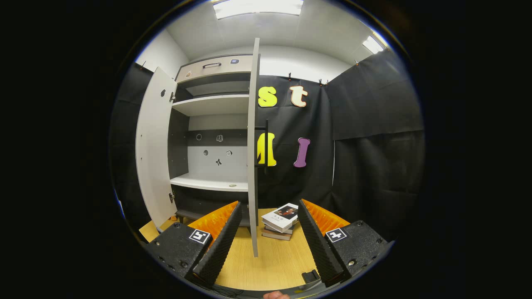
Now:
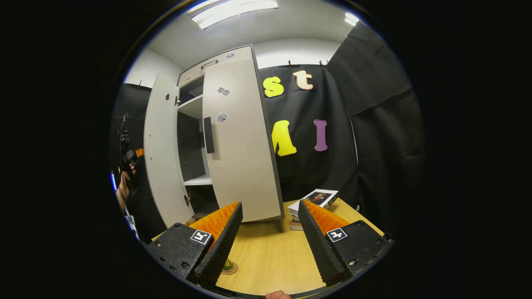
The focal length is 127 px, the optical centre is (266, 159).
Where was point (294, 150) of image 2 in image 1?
[274, 163]
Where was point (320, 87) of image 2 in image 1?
[313, 106]
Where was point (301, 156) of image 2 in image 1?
[279, 169]
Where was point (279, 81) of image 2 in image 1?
[274, 92]
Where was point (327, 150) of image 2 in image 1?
[305, 167]
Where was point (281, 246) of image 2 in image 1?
[252, 250]
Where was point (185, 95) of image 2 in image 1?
[182, 91]
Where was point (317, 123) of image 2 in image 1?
[301, 141]
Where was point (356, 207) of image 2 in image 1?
hidden
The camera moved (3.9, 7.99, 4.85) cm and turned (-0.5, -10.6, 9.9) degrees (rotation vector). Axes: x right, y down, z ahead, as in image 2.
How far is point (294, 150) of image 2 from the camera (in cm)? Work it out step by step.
In image 1: (274, 163)
Lens distortion: small
Corrected for the turn = (274, 163) rotated by (0.5, 10.6, -9.9) degrees = (299, 158)
Parallax in y = 158 - 150 = 8 px, too small to triangulate
Depth: about 99.0 cm
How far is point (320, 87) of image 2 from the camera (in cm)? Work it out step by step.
In image 1: (313, 106)
Lens distortion: too large to triangulate
Depth: about 91.0 cm
